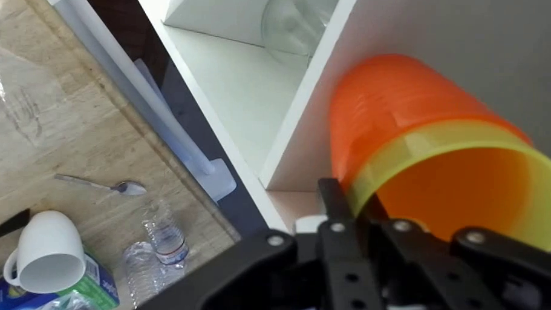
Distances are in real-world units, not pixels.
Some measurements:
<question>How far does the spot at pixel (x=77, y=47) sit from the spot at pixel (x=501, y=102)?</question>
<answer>52.4 cm</answer>
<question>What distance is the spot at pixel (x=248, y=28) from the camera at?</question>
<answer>47.0 cm</answer>
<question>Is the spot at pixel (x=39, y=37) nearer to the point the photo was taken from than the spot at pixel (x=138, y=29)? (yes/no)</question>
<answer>yes</answer>
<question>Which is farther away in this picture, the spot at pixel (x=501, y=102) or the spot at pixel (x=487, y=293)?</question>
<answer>the spot at pixel (x=501, y=102)</answer>
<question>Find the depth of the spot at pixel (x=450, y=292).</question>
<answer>9.2 cm</answer>
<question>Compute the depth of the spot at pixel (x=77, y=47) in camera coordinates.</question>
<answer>59.7 cm</answer>
